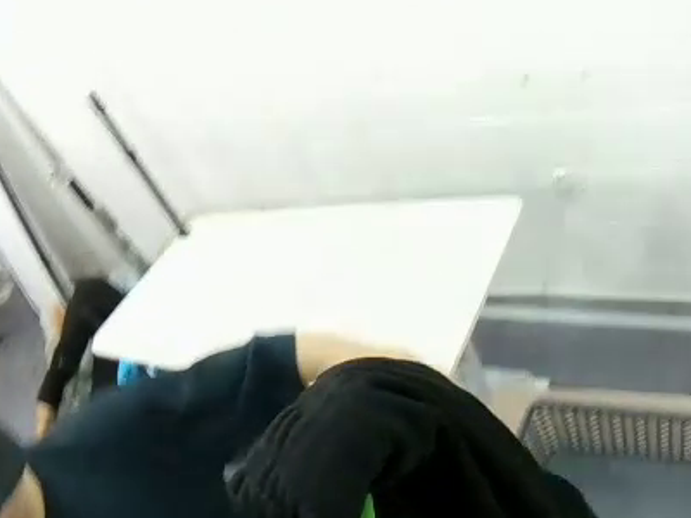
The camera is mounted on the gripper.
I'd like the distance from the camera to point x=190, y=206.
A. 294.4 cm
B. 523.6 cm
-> A
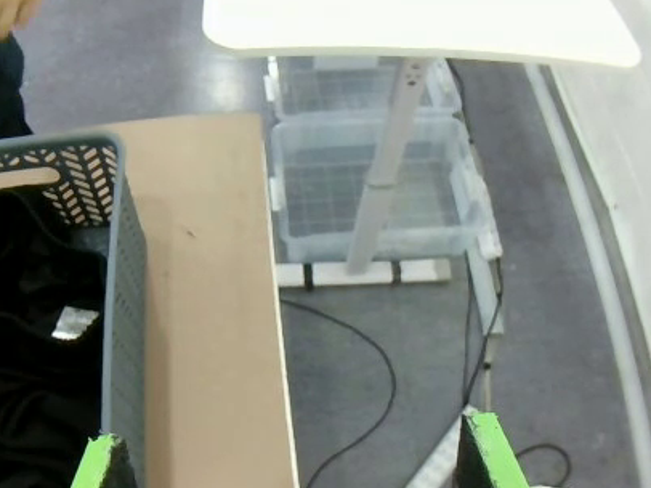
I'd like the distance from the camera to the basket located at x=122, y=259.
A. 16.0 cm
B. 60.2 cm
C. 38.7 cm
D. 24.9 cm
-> C
